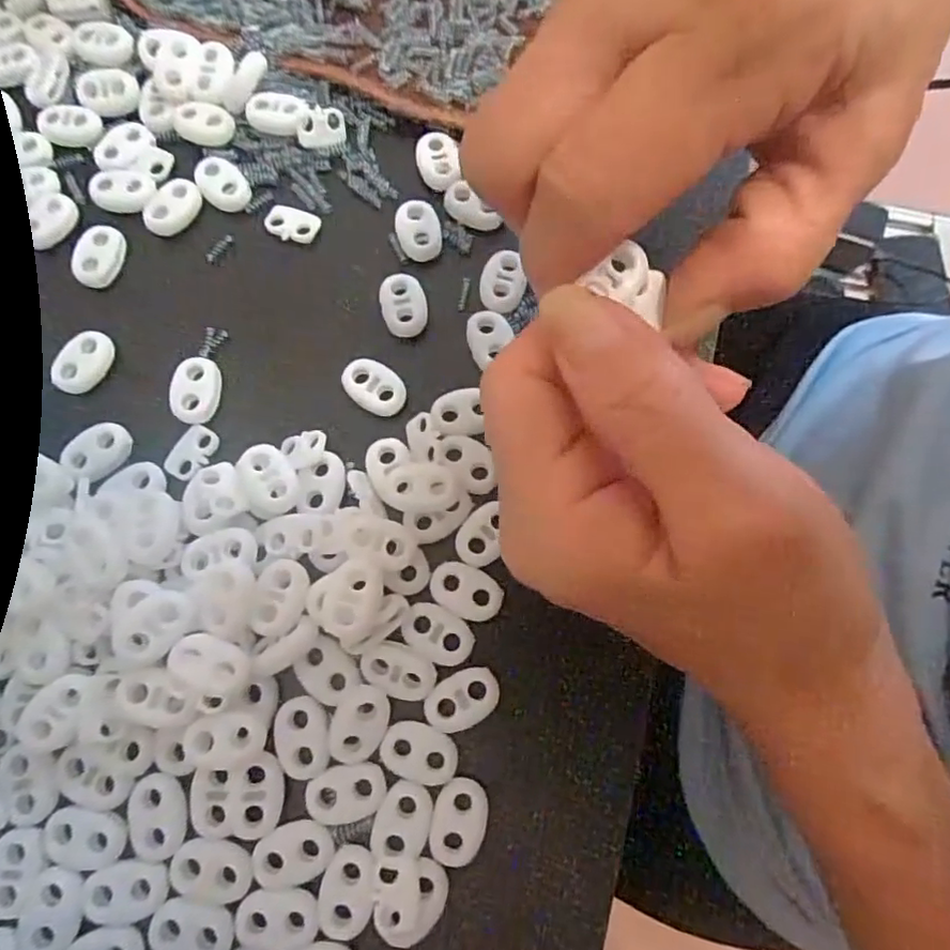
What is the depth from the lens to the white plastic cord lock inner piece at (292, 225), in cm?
23.1
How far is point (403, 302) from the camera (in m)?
0.217
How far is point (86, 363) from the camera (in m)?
0.214
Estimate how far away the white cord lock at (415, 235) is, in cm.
22.7
